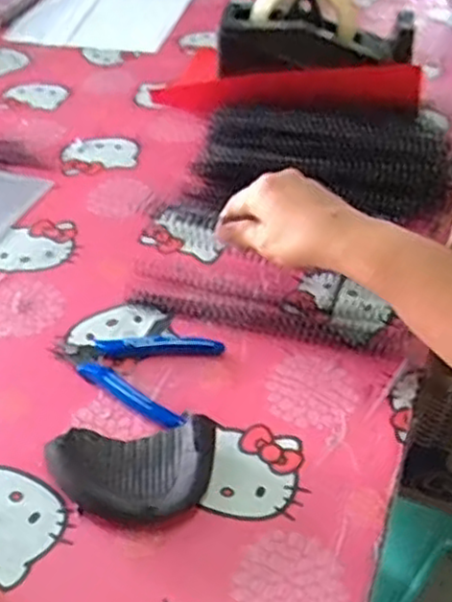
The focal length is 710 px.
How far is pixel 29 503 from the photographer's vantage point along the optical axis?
41.8 centimetres

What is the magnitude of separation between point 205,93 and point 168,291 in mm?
325

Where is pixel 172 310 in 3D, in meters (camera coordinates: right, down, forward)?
(-0.042, 0.007, 0.554)

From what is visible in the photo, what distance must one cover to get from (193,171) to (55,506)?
1.223 feet

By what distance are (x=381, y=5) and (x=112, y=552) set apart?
939 mm

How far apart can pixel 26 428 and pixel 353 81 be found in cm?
48.1

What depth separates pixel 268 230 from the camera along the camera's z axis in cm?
49.4

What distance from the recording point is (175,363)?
512 millimetres

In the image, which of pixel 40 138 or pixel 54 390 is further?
pixel 40 138

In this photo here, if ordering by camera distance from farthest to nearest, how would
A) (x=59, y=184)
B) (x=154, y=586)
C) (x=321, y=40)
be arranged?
1. (x=321, y=40)
2. (x=59, y=184)
3. (x=154, y=586)

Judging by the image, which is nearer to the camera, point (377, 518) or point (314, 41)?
point (377, 518)

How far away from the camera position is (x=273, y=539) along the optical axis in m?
0.408

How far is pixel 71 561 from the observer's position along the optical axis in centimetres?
39.0

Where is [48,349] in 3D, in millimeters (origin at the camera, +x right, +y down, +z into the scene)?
(-133, 36, 522)

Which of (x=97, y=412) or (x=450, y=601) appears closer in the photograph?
(x=97, y=412)

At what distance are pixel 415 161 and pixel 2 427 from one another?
0.428 metres

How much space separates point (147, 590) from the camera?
379 millimetres

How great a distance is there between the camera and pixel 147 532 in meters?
0.408

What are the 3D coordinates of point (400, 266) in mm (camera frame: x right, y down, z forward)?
(104, -20, 440)

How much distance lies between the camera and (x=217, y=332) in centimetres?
53.7

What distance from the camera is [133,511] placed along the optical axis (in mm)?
397

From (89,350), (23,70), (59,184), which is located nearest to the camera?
(89,350)

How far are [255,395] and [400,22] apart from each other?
49.3 centimetres
